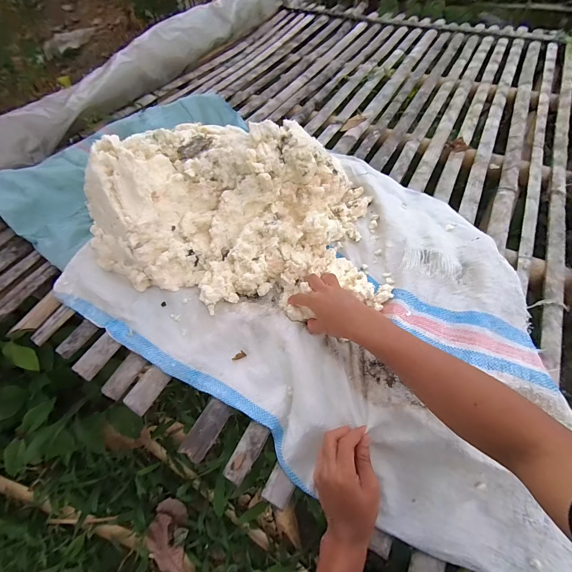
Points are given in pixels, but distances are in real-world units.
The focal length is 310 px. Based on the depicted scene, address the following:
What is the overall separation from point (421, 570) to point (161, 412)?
110.4 centimetres

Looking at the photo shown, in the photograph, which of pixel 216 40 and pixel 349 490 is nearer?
pixel 349 490

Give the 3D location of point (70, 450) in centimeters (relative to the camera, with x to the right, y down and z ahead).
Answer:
(-76.6, 58.7, 111.3)

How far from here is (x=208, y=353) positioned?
0.565m

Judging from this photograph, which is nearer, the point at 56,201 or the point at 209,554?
the point at 56,201

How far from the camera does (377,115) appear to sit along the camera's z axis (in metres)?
0.988

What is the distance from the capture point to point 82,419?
112.8cm

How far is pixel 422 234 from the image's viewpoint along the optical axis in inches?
26.46

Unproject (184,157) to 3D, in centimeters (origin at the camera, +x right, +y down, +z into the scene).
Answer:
(-21.1, -26.7, 65.0)

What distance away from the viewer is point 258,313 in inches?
22.67

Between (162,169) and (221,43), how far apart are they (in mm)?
1011

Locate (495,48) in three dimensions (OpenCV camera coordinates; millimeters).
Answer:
(787, -893, 1174)

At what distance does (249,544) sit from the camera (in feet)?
3.489

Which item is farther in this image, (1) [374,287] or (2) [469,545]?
(1) [374,287]

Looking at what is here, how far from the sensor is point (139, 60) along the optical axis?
1.038 m

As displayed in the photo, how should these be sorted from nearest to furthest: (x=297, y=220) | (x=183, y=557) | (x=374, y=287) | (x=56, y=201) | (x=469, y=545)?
1. (x=469, y=545)
2. (x=374, y=287)
3. (x=297, y=220)
4. (x=56, y=201)
5. (x=183, y=557)

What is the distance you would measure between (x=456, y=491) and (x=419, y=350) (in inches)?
8.25

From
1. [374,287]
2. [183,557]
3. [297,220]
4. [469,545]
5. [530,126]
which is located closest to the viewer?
[469,545]

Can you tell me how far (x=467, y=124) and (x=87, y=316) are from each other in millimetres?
1125

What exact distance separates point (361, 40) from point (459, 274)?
1.265 metres

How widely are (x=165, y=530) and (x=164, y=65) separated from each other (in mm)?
1631

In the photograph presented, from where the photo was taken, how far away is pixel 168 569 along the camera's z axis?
102.8 centimetres

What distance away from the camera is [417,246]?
0.649 metres
